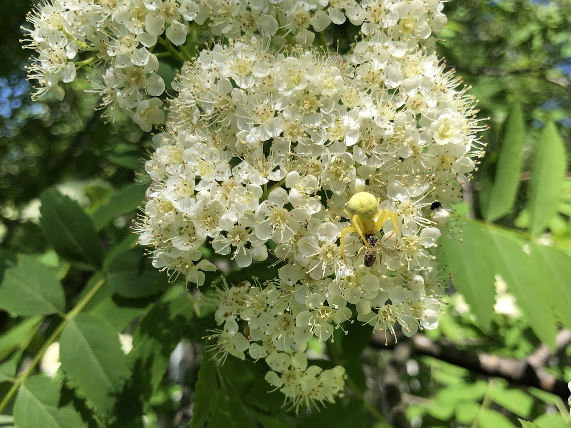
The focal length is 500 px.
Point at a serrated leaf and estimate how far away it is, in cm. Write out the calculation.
Location: (507, 166)
Endpoints: (495, 219), (518, 104)
Apparent size = √((518 − 495)² + (219 − 104)²) = 117 px
True size ≈ 4.2 cm
Depth = focal length × true size / apparent size = 500 × 4.2 / 117 = 17.9 cm
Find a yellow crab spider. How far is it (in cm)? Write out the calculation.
Location: (366, 218)
Endpoints: (341, 254), (380, 198)
Apparent size = √((380 − 341)² + (254 − 198)²) = 68 px
True size ≈ 1.7 cm
Depth = focal length × true size / apparent size = 500 × 1.7 / 68 = 12.5 cm
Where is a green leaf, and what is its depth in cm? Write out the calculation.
Location: (523, 283)
Endpoints: (496, 228), (552, 346)
Apparent size = √((552 − 496)² + (346 − 228)²) = 131 px
True size ≈ 4.2 cm
Depth = focal length × true size / apparent size = 500 × 4.2 / 131 = 16.0 cm
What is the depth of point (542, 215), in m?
0.178
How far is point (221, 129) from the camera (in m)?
0.142
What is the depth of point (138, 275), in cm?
16.6
